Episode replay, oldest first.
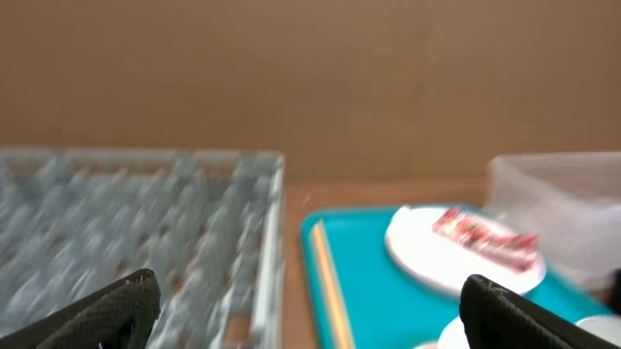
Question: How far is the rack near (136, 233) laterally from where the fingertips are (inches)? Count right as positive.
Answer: -9.0

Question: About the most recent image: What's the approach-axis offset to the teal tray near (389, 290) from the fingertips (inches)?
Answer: 7.9

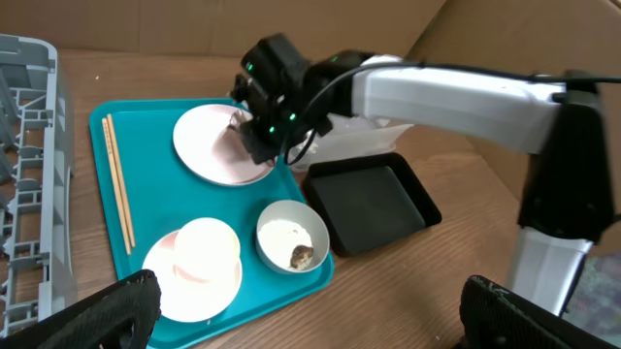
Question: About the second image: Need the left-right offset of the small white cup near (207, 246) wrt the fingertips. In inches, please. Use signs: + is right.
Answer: -5.0

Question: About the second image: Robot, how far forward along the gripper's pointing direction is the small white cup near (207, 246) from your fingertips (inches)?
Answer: 9.2

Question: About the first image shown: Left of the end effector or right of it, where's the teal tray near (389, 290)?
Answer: right

